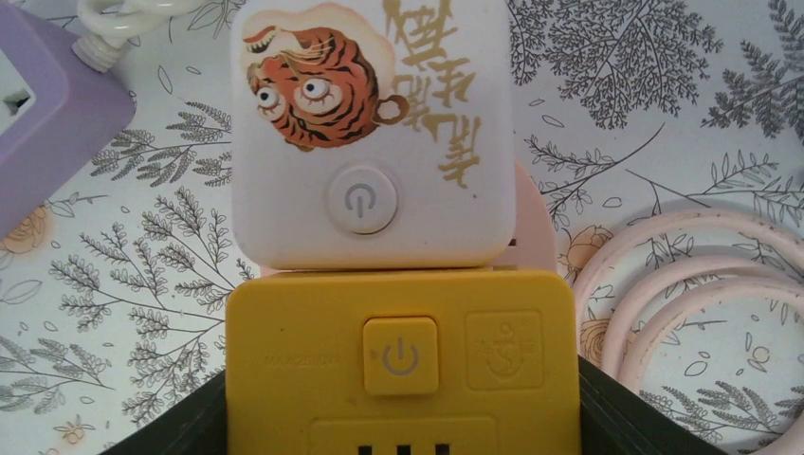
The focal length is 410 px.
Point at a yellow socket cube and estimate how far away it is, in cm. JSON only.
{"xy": [303, 351], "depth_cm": 6.7}
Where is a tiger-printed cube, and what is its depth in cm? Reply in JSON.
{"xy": [367, 128], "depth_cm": 7.0}
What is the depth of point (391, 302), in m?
0.07
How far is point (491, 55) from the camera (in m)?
0.07
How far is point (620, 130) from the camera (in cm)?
15.5
